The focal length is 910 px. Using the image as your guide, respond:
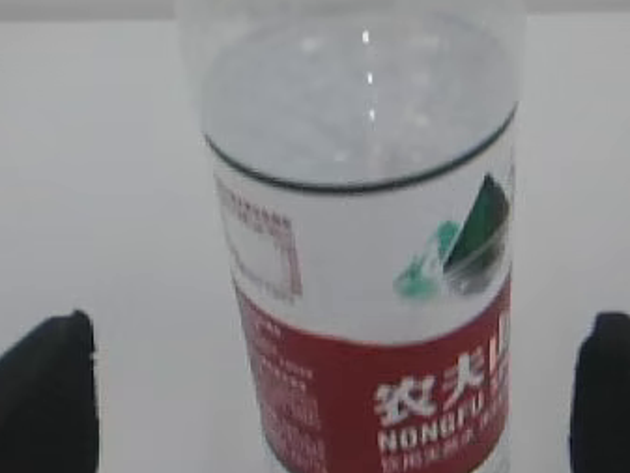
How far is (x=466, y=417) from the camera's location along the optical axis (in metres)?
0.202

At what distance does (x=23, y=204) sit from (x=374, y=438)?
0.721 feet

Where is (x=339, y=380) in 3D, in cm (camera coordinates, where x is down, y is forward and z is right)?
(2.9, 18.8, 0.5)

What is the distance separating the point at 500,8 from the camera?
0.447 meters

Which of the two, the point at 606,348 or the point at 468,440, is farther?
the point at 468,440

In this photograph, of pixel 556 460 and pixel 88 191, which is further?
pixel 88 191

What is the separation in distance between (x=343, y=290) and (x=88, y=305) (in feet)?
0.565

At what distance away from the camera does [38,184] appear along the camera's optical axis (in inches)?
14.85

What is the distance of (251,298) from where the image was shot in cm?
18.8

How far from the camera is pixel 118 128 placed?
401 millimetres

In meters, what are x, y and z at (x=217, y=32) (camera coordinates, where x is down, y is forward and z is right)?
(-0.104, 0.464, -0.050)

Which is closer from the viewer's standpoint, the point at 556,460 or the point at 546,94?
the point at 556,460

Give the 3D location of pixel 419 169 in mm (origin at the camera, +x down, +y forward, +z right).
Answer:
(-12, 157, 18)

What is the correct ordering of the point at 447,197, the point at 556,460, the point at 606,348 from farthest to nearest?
the point at 556,460 > the point at 447,197 > the point at 606,348

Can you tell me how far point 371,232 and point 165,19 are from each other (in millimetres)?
345

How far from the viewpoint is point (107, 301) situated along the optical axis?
321mm

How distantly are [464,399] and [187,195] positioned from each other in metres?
0.189

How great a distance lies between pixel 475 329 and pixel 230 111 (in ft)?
0.224

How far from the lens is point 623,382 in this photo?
0.335 ft

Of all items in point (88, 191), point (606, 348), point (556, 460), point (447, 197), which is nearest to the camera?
point (606, 348)

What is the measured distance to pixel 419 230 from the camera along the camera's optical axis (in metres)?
0.163

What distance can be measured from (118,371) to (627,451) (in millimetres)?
219

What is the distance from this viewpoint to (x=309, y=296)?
0.174 meters
